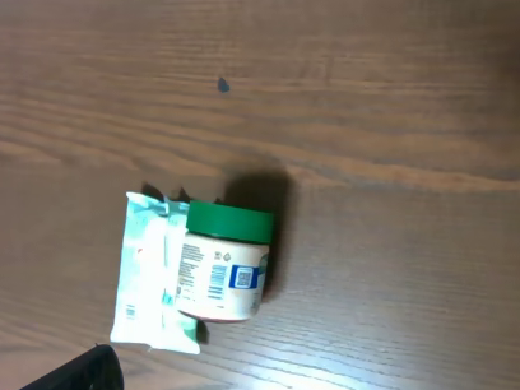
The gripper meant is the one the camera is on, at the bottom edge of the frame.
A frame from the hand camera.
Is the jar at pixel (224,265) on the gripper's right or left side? left
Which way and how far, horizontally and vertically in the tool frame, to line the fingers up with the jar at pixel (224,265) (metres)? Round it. left 0.07, then down 0.08
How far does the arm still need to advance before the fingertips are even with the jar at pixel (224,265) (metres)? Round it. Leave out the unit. 0.18
